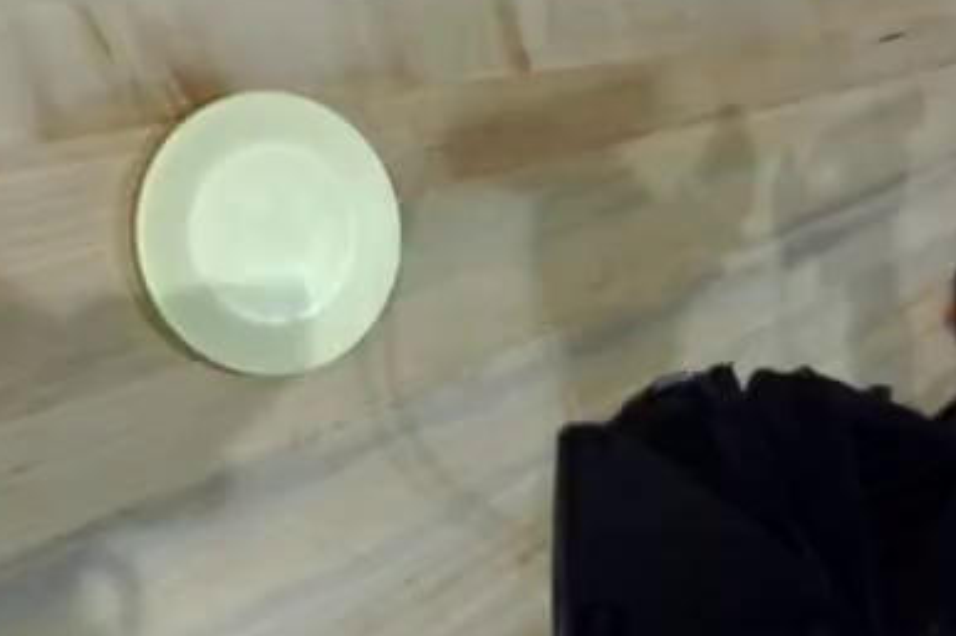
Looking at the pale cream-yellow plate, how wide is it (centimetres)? 11.4 cm
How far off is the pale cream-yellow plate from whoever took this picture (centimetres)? 37.0 cm
